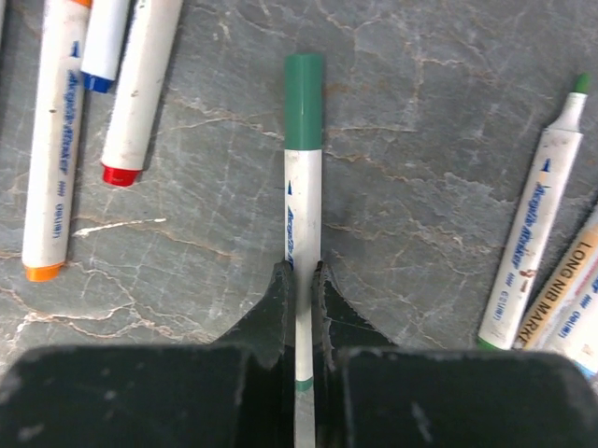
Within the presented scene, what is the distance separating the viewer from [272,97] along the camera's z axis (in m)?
0.14

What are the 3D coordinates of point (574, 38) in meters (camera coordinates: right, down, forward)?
(0.098, -0.066, 0.139)

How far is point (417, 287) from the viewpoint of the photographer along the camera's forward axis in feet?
0.53

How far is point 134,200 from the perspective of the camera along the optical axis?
146 millimetres

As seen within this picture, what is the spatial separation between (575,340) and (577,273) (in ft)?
0.10

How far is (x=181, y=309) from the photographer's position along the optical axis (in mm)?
158

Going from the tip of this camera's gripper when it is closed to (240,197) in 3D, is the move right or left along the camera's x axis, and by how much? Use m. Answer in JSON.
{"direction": "left", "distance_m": 0.024}

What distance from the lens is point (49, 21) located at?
122 mm

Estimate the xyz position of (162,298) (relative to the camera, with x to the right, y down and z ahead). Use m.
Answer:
(-0.053, 0.029, 0.157)

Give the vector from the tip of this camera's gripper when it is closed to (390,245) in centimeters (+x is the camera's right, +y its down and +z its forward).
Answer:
(3.2, -0.9, 0.6)

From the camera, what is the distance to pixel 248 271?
15.5cm

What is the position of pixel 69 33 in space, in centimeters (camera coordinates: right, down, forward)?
(-7.0, -5.8, 12.4)

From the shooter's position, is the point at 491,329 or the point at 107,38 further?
the point at 491,329

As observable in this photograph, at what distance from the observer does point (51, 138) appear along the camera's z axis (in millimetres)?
131

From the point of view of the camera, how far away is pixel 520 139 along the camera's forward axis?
0.15m

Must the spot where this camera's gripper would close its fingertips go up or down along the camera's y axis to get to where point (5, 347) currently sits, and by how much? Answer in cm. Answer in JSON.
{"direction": "down", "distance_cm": 3.1}

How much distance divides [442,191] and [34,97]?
0.480 ft

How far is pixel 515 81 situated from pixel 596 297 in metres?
0.09

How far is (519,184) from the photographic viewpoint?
0.15 meters

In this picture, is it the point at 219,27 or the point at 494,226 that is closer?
the point at 219,27

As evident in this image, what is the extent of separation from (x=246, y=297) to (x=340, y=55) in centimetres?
9.5

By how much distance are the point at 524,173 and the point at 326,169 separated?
7.6 cm

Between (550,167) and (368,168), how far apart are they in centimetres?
6.5

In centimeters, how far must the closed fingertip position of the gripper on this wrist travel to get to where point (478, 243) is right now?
6.9
